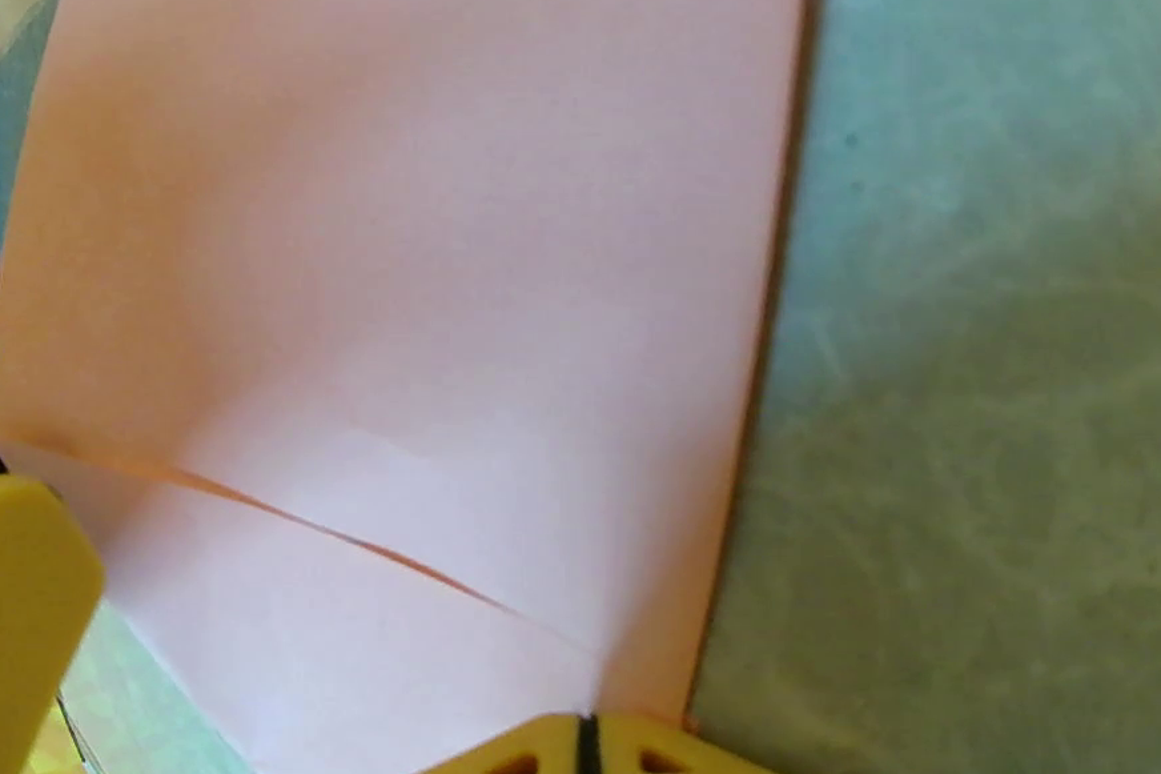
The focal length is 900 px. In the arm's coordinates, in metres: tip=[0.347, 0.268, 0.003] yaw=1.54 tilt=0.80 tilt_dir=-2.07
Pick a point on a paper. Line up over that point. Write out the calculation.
Paper: at (396, 208)
Going straight down, the gripper lands at: (605, 715)
Offset right in the image: about -0.022 m
Offset up in the image: about 0.055 m
Image right, in the arm's axes = (cos(yaw), sin(yaw)) = (cos(1.54), sin(1.54)) = (0.031, 1.000)
Image up, in the arm's axes = (-sin(yaw), cos(yaw)) = (-1.000, 0.031)
Move = offset right * image right + offset up * image up = -0.022 * (0.031, 1.000) + 0.055 * (-1.000, 0.031) = (-0.056, -0.020) m
New position = tip + move = (0.347, 0.268) + (-0.056, -0.020) = (0.291, 0.248) m
Length of the move = sqrt((-0.056)^2 + (-0.020)^2) = 0.059 m
Lined up before moving (within 0.02 m)? 0.059 >= 0.02, so no
